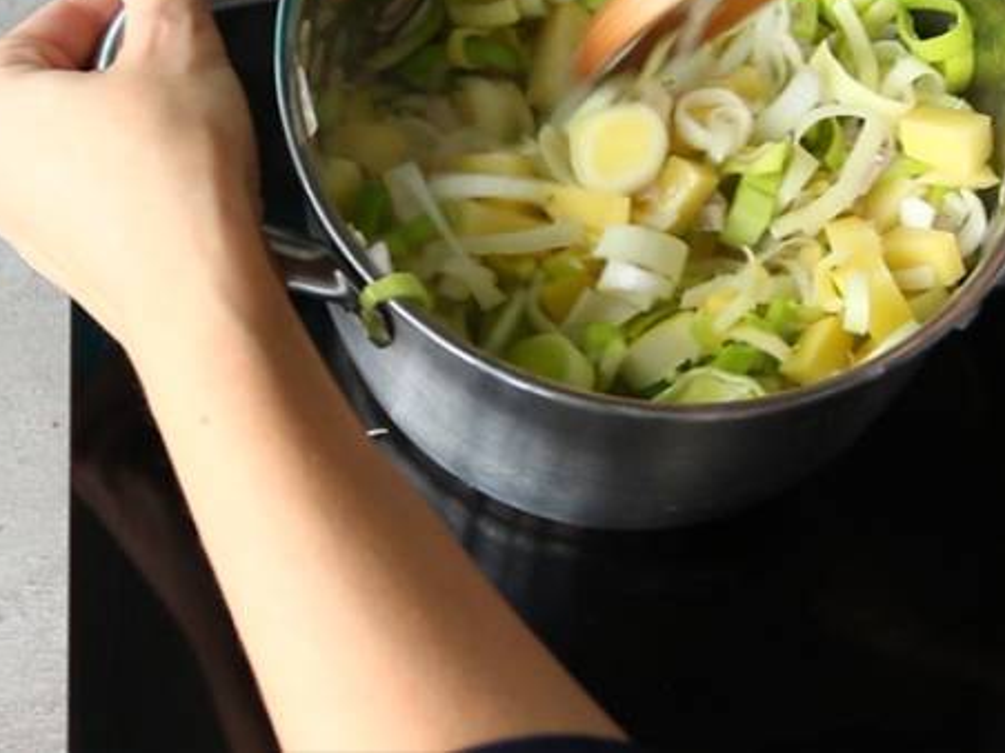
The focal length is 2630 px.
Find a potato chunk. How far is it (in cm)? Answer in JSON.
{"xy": [948, 138], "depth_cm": 69.1}
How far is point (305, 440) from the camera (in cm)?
58.4
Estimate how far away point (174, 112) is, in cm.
61.1
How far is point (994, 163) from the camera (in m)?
0.705
